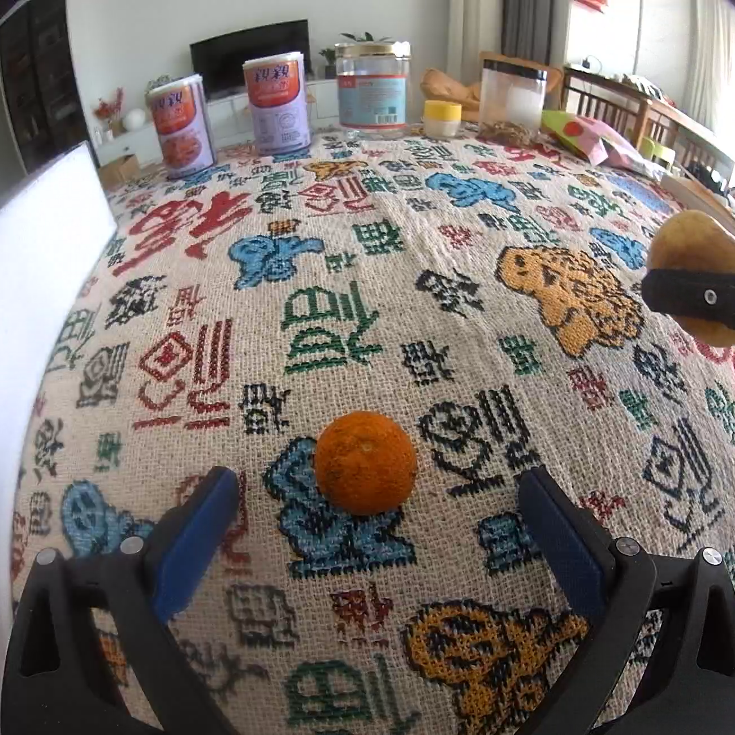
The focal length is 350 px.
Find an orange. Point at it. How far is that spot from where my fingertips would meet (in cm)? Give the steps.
Where the fingertips would meet: pixel (374, 465), depth ~ 13.1 cm
Orange: pixel (365, 463), depth ~ 9.4 cm
Ahead = object depth - fingertip depth = 9.4 - 13.1 = -3.7 cm
Right of the fingertips ~ -0.2 cm
Down from the fingertips ~ -1.0 cm
Distance = sqrt(ahead**2 + right**2 + down**2) = sqrt((-3.7)**2 + (-0.2)**2 + (-1.0)**2) = 3.8 cm
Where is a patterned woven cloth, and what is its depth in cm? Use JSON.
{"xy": [379, 271], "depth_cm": 18.2}
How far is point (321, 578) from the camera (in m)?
0.094
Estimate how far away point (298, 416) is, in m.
0.129
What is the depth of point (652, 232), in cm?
23.1
